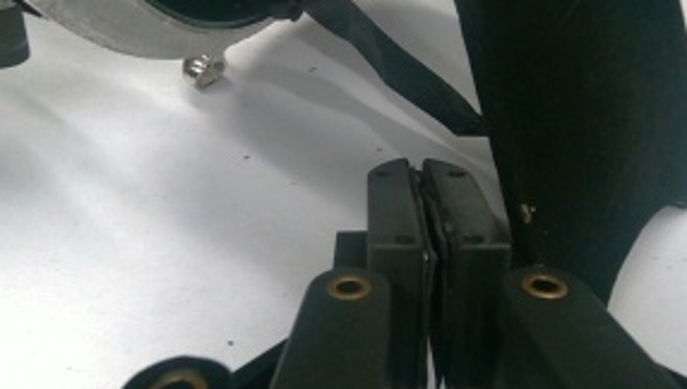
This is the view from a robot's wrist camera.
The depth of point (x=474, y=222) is 78 millimeters.
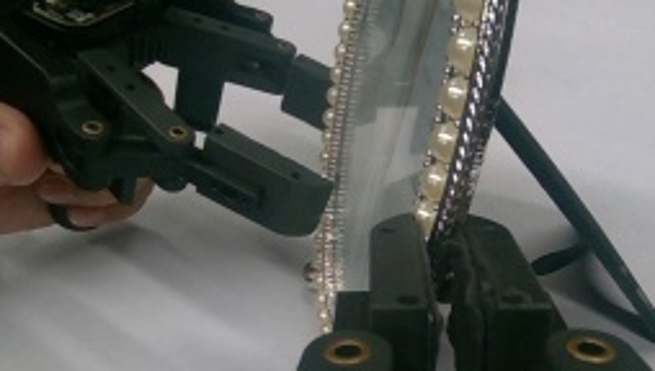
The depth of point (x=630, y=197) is 233 millimeters.
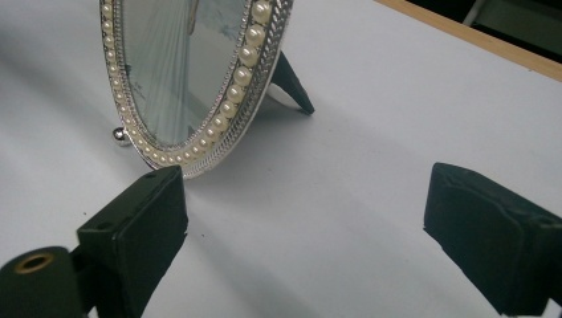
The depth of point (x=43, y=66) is 222 millimeters.
